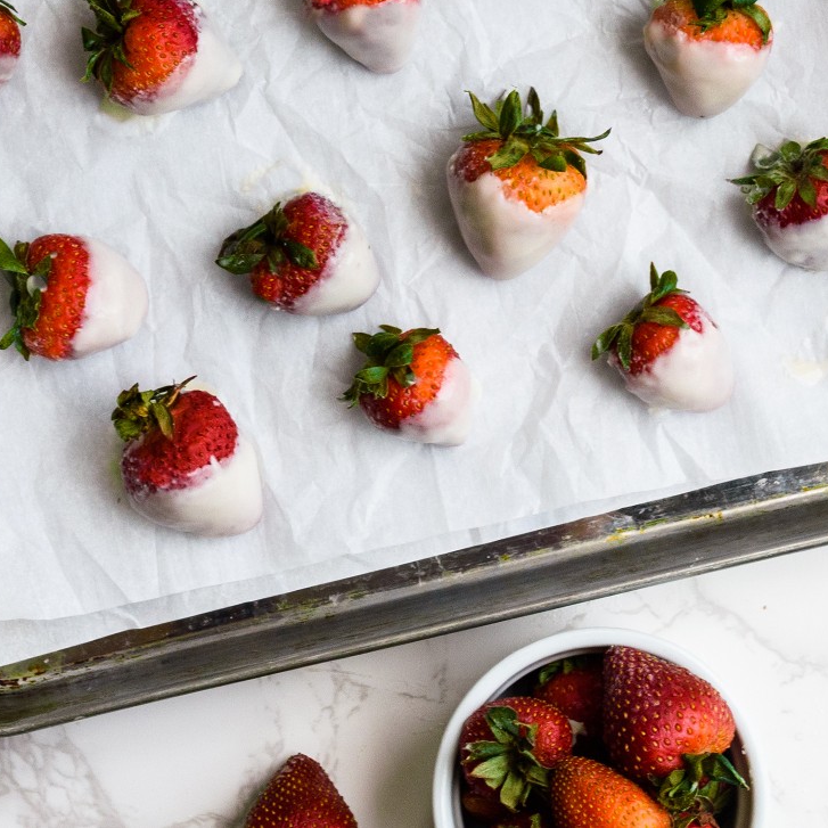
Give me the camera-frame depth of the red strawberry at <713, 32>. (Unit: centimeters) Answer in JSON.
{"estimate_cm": 42.6}

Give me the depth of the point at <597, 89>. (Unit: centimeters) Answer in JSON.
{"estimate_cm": 44.6}

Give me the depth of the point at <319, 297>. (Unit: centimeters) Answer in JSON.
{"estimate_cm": 42.8}

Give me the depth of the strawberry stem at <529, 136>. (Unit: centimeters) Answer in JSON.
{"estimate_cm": 42.7}

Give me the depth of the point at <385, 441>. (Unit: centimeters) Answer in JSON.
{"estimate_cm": 44.0}

